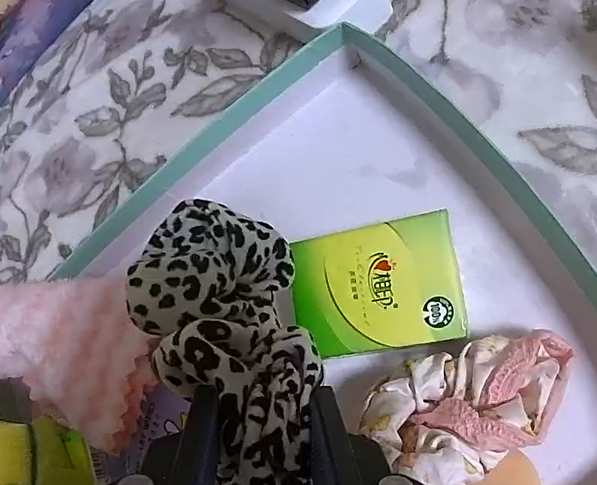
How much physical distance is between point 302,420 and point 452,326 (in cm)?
7.1

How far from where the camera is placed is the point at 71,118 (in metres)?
0.310

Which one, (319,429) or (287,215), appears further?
(287,215)

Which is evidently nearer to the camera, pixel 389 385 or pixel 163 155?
pixel 389 385

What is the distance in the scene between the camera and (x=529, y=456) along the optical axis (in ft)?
0.483

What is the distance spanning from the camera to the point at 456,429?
130 millimetres

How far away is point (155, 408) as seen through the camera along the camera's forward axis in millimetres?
198

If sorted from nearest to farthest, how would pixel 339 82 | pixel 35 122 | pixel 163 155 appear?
pixel 339 82
pixel 163 155
pixel 35 122

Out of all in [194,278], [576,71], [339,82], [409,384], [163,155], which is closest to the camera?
[194,278]

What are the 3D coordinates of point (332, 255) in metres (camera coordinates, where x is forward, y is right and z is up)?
(0.175, 0.013, -0.005)

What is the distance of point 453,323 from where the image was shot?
152 millimetres

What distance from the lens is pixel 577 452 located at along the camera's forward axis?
0.140m

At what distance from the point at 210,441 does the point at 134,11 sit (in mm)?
349

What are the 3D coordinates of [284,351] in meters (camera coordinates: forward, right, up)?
(0.118, -0.003, -0.029)

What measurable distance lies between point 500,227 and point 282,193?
0.335 ft

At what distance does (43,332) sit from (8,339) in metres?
0.021

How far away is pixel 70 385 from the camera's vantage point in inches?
7.53

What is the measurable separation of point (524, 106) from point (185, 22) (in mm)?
225

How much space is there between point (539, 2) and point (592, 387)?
18.8 cm

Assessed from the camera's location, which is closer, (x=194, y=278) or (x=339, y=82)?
(x=194, y=278)

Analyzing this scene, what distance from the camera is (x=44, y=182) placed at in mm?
307

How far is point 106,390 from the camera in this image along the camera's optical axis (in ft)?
0.628

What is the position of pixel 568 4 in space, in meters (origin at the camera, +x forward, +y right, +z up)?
(0.189, 0.144, 0.126)
